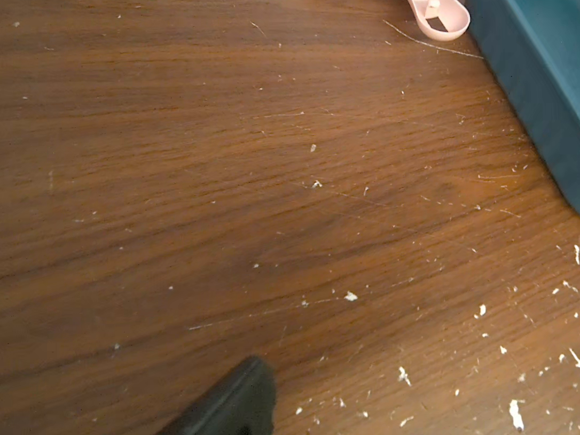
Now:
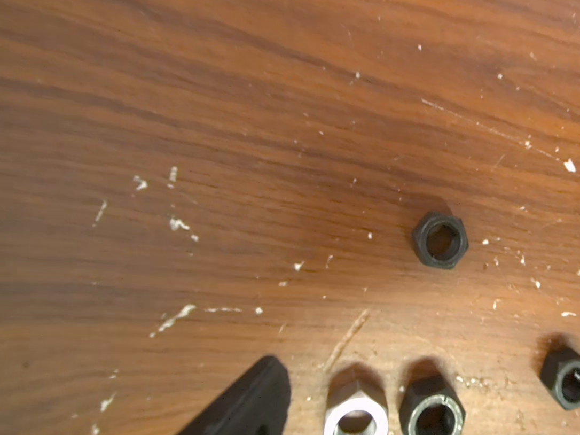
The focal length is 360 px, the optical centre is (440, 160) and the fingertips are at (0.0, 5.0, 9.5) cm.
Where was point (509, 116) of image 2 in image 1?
[277, 292]
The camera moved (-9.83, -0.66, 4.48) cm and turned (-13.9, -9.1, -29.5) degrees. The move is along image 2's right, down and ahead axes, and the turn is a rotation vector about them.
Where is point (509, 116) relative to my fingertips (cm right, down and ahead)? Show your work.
In image 1: (277, 292)
Lens distortion: small
Without the rotation = (277, 292) rotated by (13.9, 9.1, 29.5) degrees = (325, 124)
Shift in x = 325 − 509 = -184 px
Pixels from centre = 325 − 440 = -115 px
Depth = (focal length × move right − pixels from centre × move ahead) / shift = (360 × (-9.83) − (-115) × 4.48) / (-184) = (-3538.8 − (-515.2)) / (-184) = -3023.6 / (-184) = 16.4 cm
Right of the camera = (x − centre x) × depth / focal length = (509 − 440) × 16.4 / 360 = 3.1 cm
Down from the camera = (y − centre y) × depth / focal length = (116 − 160) × 16.4 / 360 = -2.0 cm
From the fingertips = (right, down, depth) − fingertips = (3.1, -2.0, 16.4) − (0.0, 5.0, 9.5) = (3.1, -7.0, 6.9) cm
Between the fingers? no
